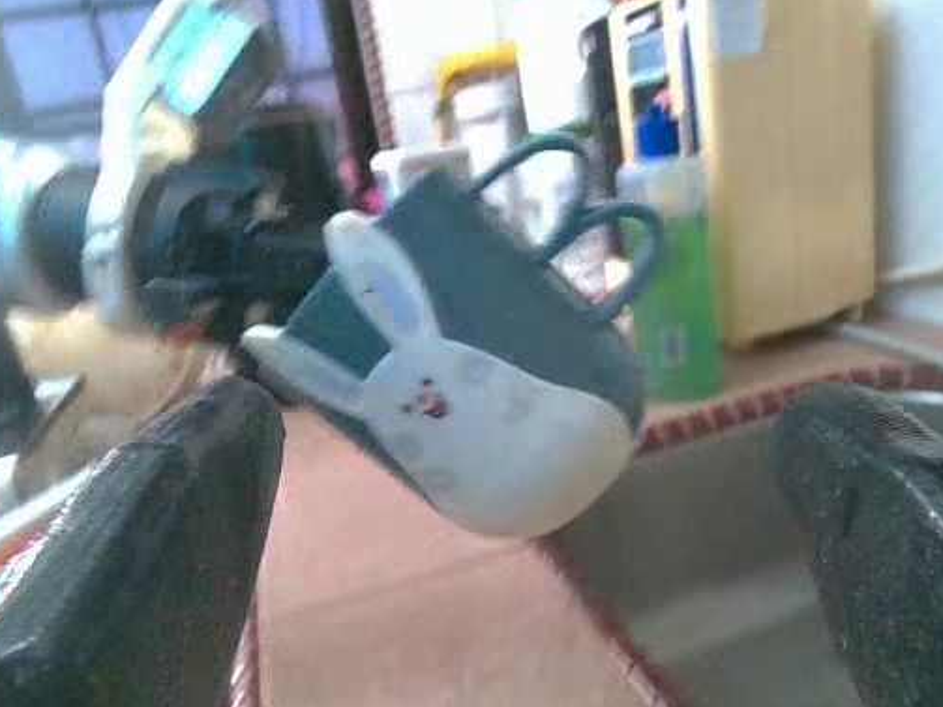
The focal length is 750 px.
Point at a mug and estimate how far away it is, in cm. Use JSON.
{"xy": [439, 344], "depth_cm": 23.2}
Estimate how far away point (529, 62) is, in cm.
86.4
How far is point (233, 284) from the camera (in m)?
0.26
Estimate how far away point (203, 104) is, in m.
0.25
